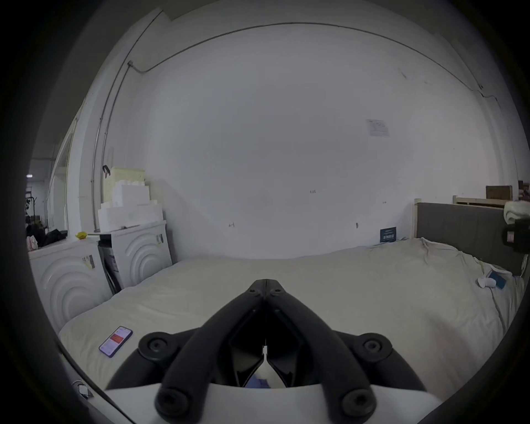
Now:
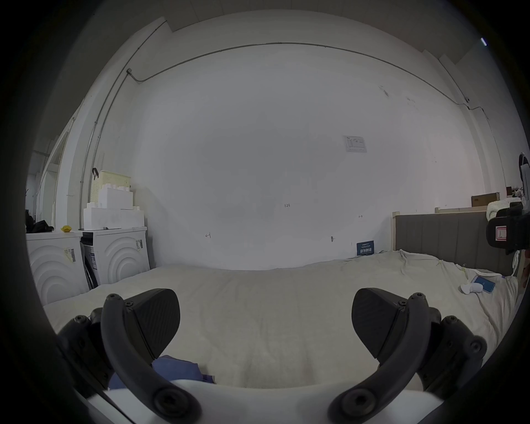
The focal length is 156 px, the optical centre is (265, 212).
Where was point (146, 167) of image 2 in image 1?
[160, 158]
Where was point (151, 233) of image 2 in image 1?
[171, 226]
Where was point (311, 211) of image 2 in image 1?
[336, 197]
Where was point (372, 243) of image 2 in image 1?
[394, 229]
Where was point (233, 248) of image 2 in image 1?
[258, 237]
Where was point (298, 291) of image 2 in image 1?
[331, 281]
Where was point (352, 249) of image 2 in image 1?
[376, 236]
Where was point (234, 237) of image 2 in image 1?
[259, 226]
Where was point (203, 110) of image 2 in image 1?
[216, 96]
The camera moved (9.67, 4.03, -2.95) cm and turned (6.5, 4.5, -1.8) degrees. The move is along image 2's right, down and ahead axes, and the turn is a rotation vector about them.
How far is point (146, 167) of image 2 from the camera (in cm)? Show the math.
Match in image 1: (160, 158)
Lens distortion: too large to triangulate
Estimated depth ≈ 128.7 cm
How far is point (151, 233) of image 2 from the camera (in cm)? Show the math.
Match in image 1: (171, 226)
Lens distortion: too large to triangulate
Estimated depth ≈ 125.3 cm
